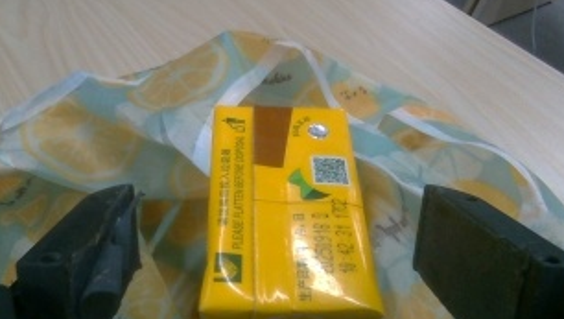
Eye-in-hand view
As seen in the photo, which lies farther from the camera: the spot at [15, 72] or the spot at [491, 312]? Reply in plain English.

Farther: the spot at [15, 72]

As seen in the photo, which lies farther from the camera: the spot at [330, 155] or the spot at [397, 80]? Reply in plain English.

Farther: the spot at [397, 80]

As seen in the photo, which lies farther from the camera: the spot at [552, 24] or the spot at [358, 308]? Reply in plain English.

Farther: the spot at [552, 24]

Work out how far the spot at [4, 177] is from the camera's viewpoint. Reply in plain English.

Maybe 152mm.

